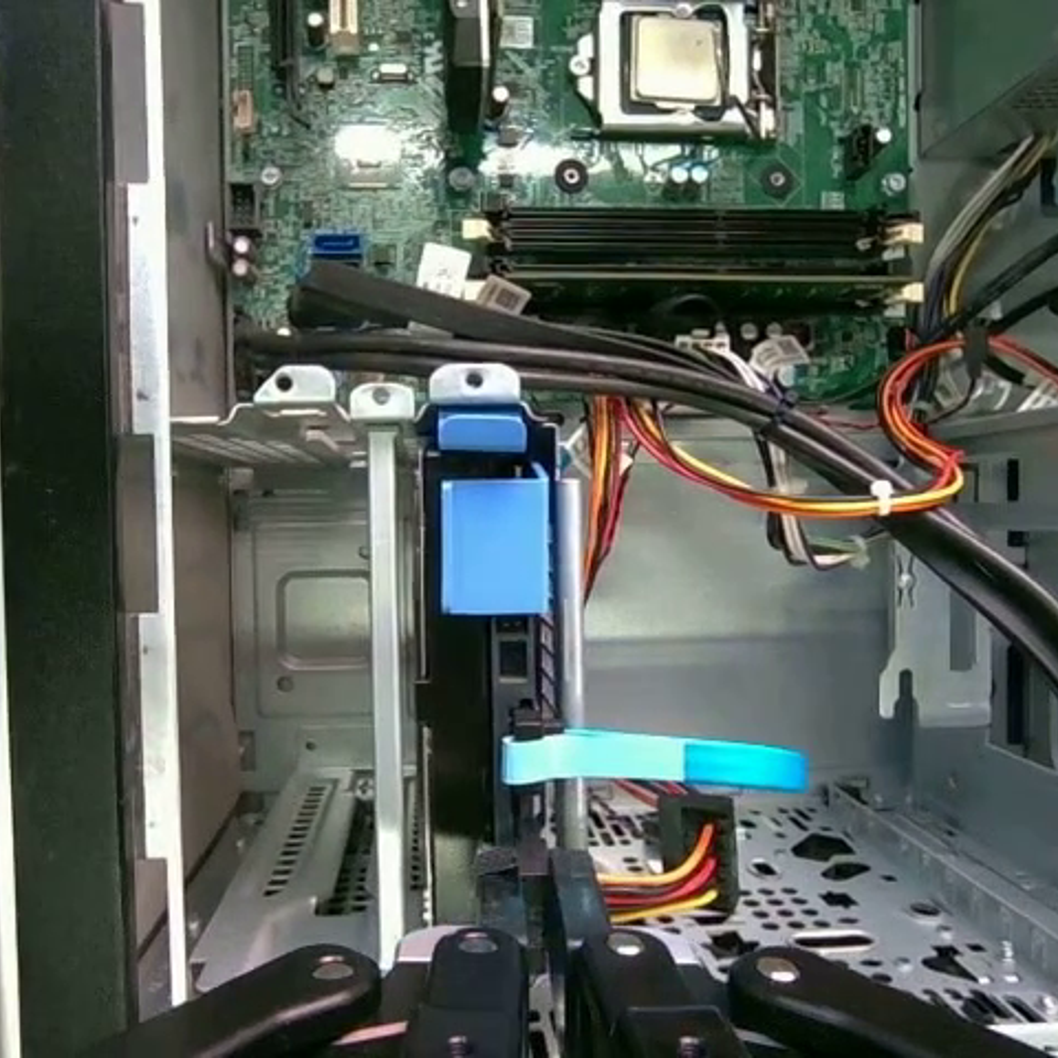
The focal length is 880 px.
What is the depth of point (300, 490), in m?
0.316
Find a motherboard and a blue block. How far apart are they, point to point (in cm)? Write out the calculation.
Motherboard: pixel (666, 166), depth ~ 30.9 cm
Blue block: pixel (494, 527), depth ~ 16.8 cm
Gap in the image plane ~ 14.5 cm
Depth gap = 30.9 - 16.8 = 14.1 cm
Total distance = sqrt(gap in the image plane**2 + depth gap**2) = sqrt(14.5**2 + 14.1**2) = 20.2 cm
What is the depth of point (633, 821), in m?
0.306
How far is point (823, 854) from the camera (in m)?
0.279
